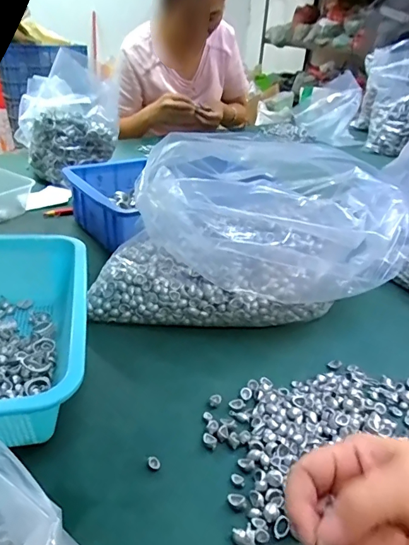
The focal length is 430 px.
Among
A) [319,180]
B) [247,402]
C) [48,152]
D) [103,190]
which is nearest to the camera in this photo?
[247,402]

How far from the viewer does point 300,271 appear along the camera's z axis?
0.452 m

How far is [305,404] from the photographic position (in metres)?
0.385

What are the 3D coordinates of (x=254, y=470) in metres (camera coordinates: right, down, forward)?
(0.038, 0.150, 0.326)

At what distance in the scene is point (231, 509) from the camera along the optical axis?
301 mm

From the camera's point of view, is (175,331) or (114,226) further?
(114,226)

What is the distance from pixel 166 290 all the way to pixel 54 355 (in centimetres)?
12.9

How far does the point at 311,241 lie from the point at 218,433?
0.747 feet

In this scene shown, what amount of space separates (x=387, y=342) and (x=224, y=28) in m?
1.146

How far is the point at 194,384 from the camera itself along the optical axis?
0.409 meters

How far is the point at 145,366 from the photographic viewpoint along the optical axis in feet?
1.402

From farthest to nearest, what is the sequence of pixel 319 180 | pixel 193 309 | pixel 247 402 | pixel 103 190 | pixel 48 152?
1. pixel 48 152
2. pixel 103 190
3. pixel 319 180
4. pixel 193 309
5. pixel 247 402

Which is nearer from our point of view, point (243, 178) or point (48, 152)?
point (243, 178)

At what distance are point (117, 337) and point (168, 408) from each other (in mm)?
114

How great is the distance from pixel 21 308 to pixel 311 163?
0.383 metres

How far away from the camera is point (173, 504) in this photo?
30.2cm

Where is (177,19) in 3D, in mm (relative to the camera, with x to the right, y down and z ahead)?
(-75, -698, 1216)

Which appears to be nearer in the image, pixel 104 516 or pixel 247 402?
pixel 104 516

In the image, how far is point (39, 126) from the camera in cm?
80.6

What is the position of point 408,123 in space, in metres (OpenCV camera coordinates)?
(0.531, -0.387, 1.158)

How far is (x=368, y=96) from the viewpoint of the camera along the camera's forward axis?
140.1cm

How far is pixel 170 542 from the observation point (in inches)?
10.95

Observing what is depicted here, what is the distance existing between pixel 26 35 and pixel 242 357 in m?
2.661
